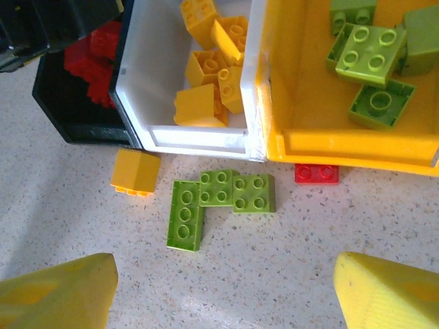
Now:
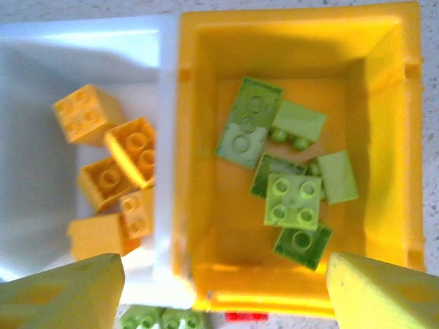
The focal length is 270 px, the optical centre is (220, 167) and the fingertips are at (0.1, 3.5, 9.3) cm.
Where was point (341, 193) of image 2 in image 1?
[426, 45]
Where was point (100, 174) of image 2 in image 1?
[204, 60]
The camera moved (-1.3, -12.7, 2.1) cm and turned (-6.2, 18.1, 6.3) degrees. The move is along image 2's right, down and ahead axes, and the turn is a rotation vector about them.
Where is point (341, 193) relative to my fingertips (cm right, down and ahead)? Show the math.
In image 1: (426, 45)
Lens distortion: small
With the camera's turn undone = (426, 45) rotated by (6.2, -18.1, -6.3) degrees = (308, 15)
Disparity in y = 15 - 193 = -178 px
Pixels from centre = 15 - 167 = -152 px
Depth = (focal length * move down - pixels from centre * move ahead) / disparity = (270 * (-12.7) - (-152) * 2.1) / (-178) = (-3429 - (-319.2)) / (-178) = -3109.8 / (-178) = 17.5 cm
Right of the camera = (x - centre x) * depth / focal length = (341 - 220) * 17.5 / 270 = 7.8 cm
Down from the camera = (y - centre y) * depth / focal length = (193 - 167) * 17.5 / 270 = 1.7 cm
From the fingertips = (right, down, depth) - fingertips = (7.8, 1.7, 17.5) - (0.1, 3.5, 9.3) = (7.7, -1.8, 8.2) cm
Between the fingers? no
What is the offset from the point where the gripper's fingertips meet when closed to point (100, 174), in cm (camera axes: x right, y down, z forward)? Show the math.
In image 1: (204, 60)
Lens distortion: small
With the camera's turn undone = (204, 60) rotated by (6.2, -18.1, -6.3) degrees = (95, 22)
Disparity in y = 22 - 174 = -152 px
Pixels from centre = 22 - 167 = -145 px
Depth = (focal length * move down - pixels from centre * move ahead) / disparity = (270 * (-12.7) - (-145) * 2.1) / (-152) = (-3429 - (-304.5)) / (-152) = -3124.5 / (-152) = 20.6 cm
Right of the camera = (x - centre x) * depth / focal length = (100 - 220) * 20.6 / 270 = -9.2 cm
Down from the camera = (y - centre y) * depth / focal length = (174 - 167) * 20.6 / 270 = 0.5 cm
From the fingertips = (right, down, depth) - fingertips = (-9.2, 0.5, 20.6) - (0.1, 3.5, 9.3) = (-9.3, -3.0, 11.3) cm
Between the fingers? no
